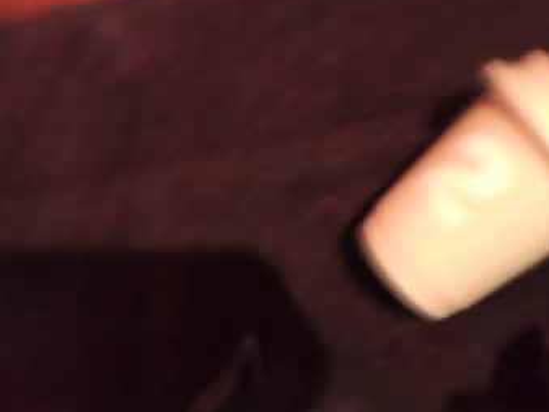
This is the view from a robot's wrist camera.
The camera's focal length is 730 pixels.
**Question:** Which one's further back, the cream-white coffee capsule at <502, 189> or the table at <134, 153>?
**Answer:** The table is deeper.

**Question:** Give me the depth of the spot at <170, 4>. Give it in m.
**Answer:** Depth: 0.187 meters.

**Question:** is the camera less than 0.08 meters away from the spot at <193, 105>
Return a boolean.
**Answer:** False

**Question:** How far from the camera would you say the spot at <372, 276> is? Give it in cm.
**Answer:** It's roughly 14.2 centimeters from the lens.

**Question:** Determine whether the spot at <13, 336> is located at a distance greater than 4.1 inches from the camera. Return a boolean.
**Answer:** True

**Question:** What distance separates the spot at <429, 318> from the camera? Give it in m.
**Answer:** The camera is 0.135 meters from the spot at <429, 318>.

